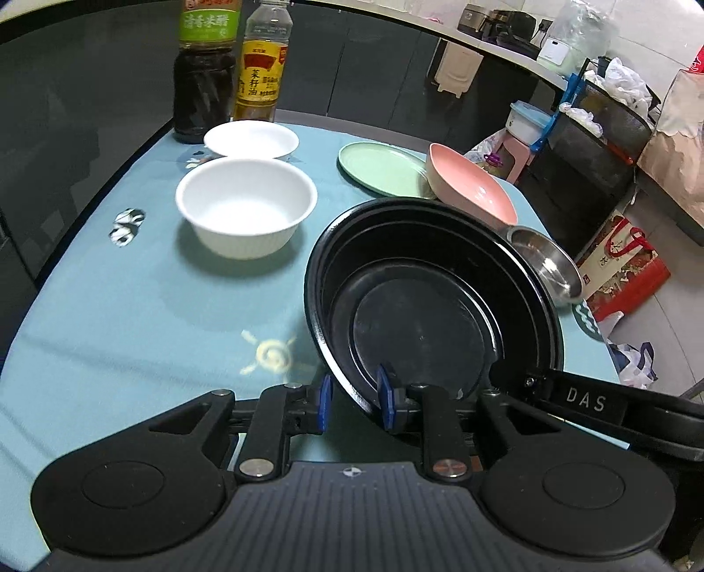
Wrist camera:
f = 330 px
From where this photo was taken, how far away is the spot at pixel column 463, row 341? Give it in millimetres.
about 214 mm

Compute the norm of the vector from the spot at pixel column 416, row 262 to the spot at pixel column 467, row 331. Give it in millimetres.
about 62 mm

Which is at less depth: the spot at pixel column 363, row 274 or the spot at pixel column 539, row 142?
the spot at pixel column 363, row 274

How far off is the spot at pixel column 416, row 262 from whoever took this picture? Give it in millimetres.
about 235 mm

